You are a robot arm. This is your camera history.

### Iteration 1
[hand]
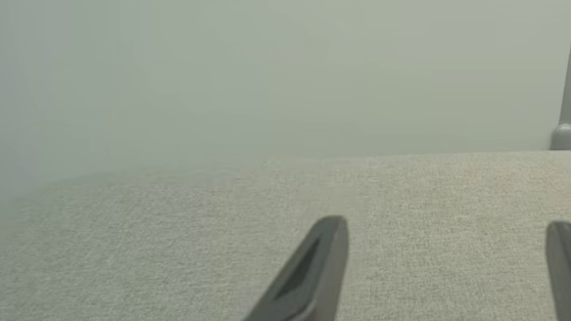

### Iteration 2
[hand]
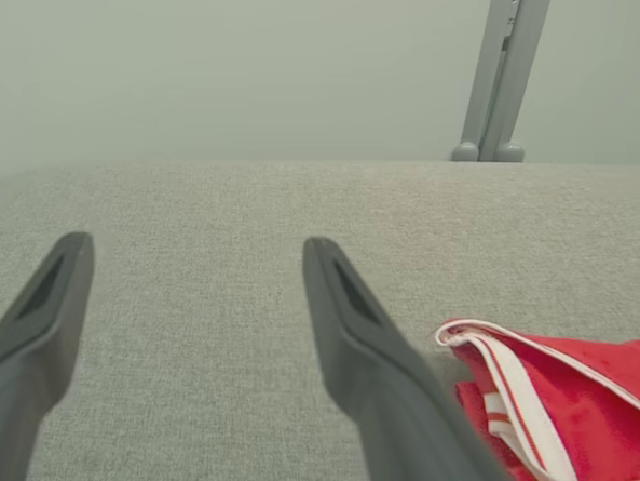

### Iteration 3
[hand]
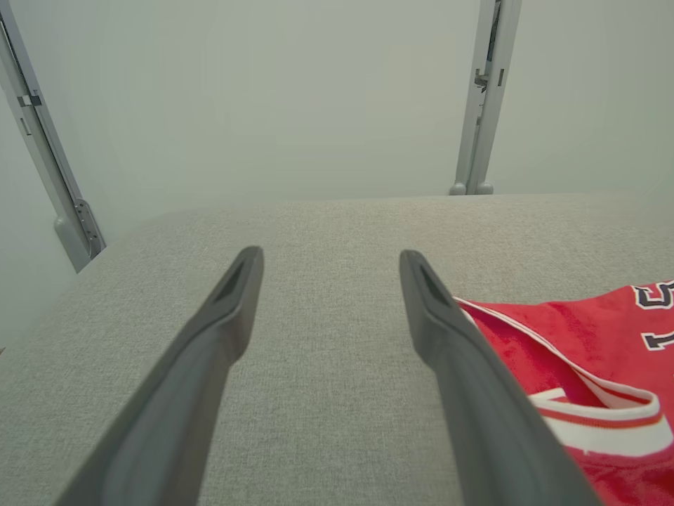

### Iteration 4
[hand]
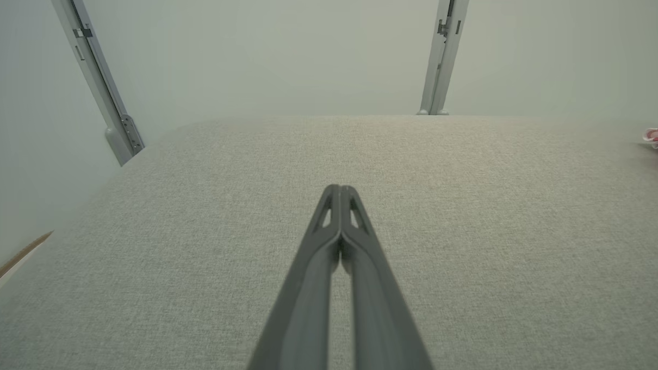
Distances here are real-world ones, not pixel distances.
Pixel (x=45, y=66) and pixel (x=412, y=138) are 78.7 cm apart.
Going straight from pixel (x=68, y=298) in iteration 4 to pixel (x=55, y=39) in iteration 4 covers 68.9 cm.
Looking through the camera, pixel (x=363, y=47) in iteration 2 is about 81.3 cm away.
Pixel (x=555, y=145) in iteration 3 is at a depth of 82.8 cm.
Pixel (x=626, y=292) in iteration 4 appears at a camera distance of 20.6 cm.
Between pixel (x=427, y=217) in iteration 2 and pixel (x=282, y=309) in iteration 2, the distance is 15.4 cm.
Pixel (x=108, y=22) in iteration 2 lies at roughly 73.2 cm from the camera.
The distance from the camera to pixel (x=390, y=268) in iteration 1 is 28.2 cm.
